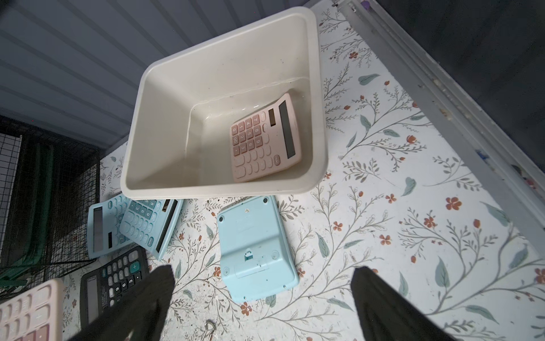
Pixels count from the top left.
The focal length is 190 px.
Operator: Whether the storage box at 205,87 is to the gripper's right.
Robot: Nope.
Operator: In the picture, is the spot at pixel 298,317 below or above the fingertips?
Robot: The spot at pixel 298,317 appears below the fingertips in the picture.
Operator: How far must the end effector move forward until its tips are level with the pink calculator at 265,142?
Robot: Looks like 264 mm.
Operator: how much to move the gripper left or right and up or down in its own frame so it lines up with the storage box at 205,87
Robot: You'd move 114 mm left and 53 mm up.
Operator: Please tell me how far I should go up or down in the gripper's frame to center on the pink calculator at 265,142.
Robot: Move the gripper 29 mm down.
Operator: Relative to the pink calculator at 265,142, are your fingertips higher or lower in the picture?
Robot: In the picture, the fingertips appear lower than the pink calculator at 265,142.
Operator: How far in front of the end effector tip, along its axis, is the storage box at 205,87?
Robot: About 321 mm, forward only.
